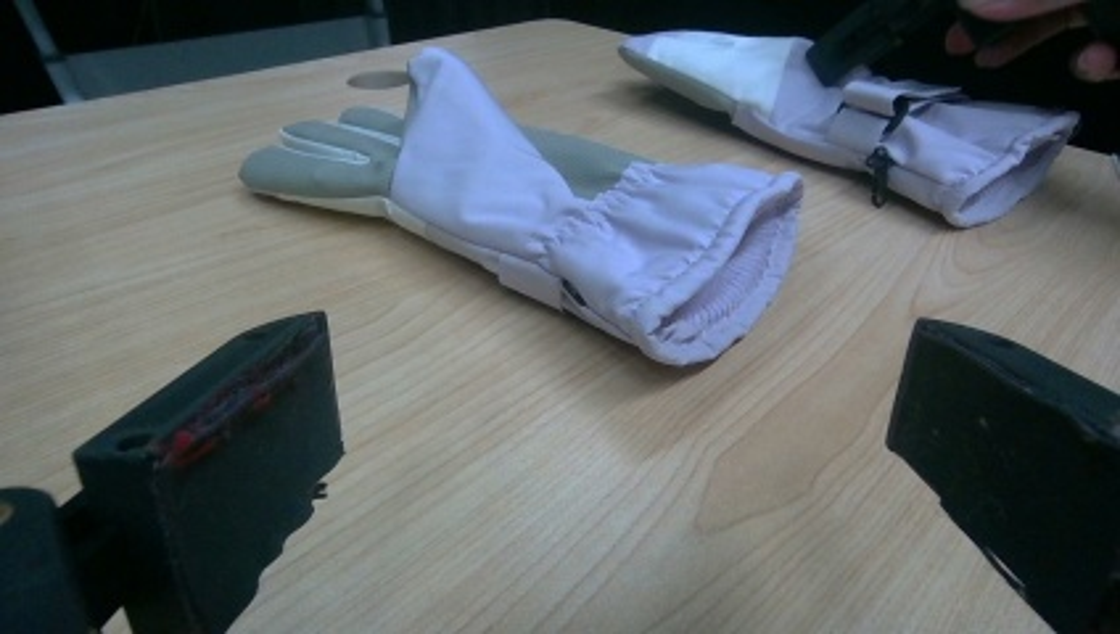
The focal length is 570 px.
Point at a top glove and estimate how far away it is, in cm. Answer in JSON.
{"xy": [962, 151], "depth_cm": 25.7}
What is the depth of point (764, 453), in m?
0.16
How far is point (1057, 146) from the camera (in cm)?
27.5
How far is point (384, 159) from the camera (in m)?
0.24
